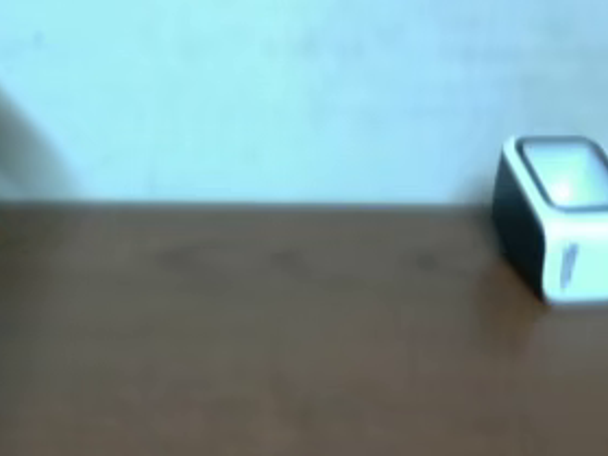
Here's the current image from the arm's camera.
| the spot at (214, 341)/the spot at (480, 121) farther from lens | the spot at (480, 121) |
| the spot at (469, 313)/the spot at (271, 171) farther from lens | the spot at (271, 171) |
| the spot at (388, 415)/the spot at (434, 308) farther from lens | the spot at (434, 308) |
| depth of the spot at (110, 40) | 57 centimetres |
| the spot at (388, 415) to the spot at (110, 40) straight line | 37 centimetres |
